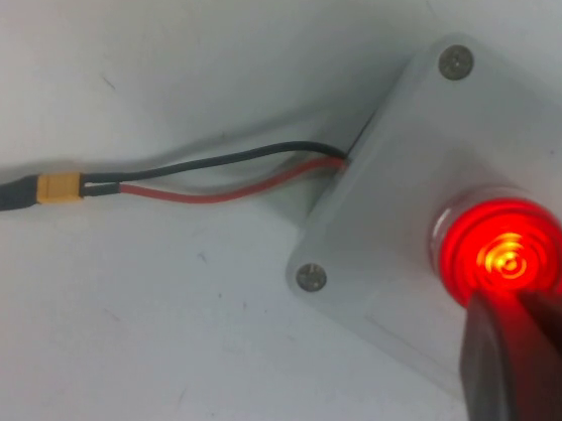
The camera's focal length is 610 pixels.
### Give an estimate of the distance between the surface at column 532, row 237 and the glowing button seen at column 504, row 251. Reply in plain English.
Around 6mm, point to point.

